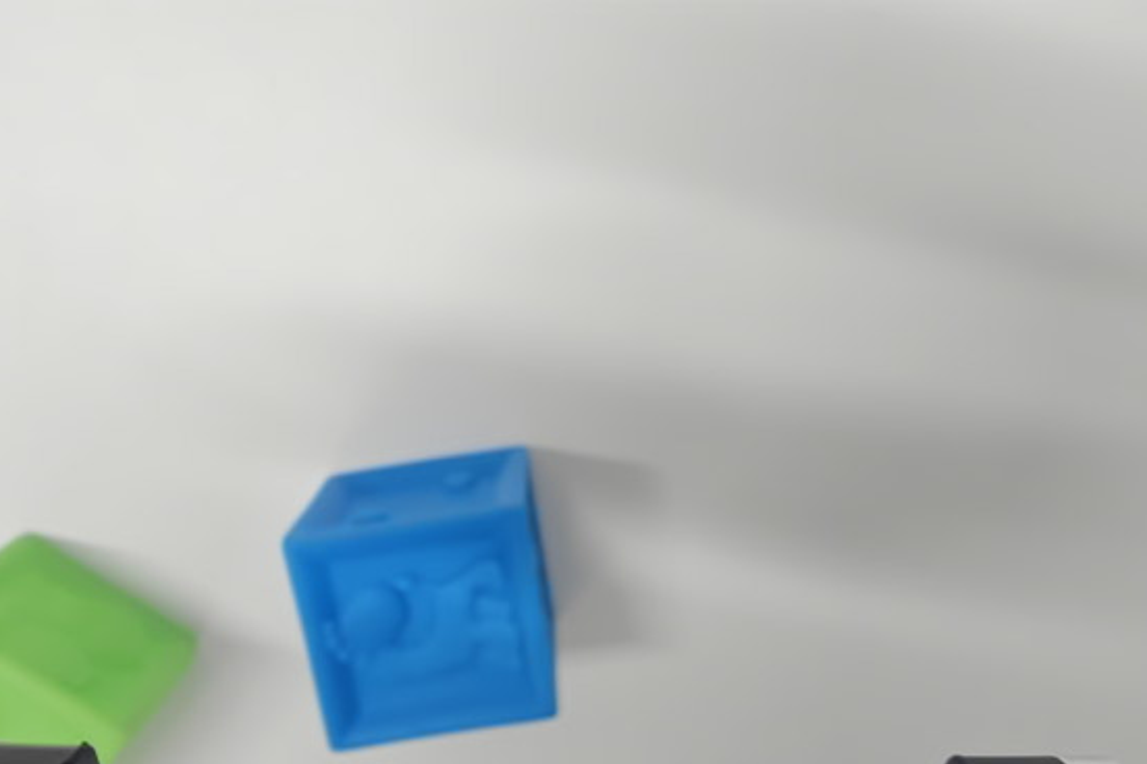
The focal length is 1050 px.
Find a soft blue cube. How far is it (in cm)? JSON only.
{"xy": [412, 559], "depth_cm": 23.0}
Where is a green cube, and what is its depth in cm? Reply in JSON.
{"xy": [30, 652], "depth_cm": 24.4}
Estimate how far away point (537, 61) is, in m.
0.250
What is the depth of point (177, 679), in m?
0.287
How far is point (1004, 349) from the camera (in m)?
0.270
